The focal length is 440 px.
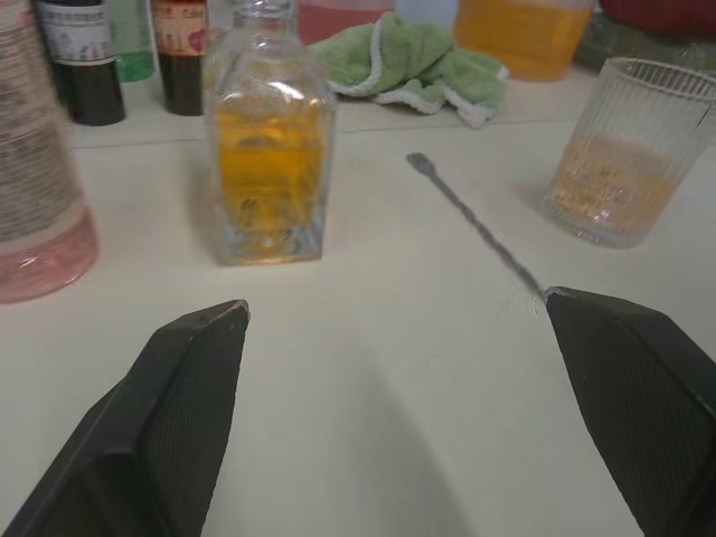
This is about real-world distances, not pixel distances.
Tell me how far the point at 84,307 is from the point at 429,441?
0.153 meters

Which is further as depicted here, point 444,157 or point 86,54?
point 444,157

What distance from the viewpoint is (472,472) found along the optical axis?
0.491 feet

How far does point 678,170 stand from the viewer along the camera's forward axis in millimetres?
235

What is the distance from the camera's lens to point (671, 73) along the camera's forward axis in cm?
25.4

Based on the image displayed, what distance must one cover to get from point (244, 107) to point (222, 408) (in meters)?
0.130

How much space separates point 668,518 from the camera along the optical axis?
0.064 meters

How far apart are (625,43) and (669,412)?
2.190 feet

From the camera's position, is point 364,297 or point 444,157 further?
point 444,157

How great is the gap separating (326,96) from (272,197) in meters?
0.049

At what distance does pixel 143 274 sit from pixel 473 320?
6.15 inches

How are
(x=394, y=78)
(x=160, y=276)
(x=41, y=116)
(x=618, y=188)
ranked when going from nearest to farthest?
1. (x=41, y=116)
2. (x=160, y=276)
3. (x=618, y=188)
4. (x=394, y=78)

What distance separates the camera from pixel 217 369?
0.082 meters

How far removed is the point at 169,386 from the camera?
0.210 ft

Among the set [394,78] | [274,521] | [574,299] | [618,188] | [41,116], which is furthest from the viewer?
[394,78]

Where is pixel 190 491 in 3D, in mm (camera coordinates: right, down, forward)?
(-26, 35, 68)

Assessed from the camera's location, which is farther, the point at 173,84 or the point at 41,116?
the point at 173,84

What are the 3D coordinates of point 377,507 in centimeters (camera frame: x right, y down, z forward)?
(0.6, 7.5, 13.8)

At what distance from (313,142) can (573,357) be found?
0.135 meters

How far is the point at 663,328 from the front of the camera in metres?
0.070

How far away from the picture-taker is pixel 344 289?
0.216 m

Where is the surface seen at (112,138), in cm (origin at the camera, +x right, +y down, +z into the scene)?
(-17.2, -9.1, 30.6)

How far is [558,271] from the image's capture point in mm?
245
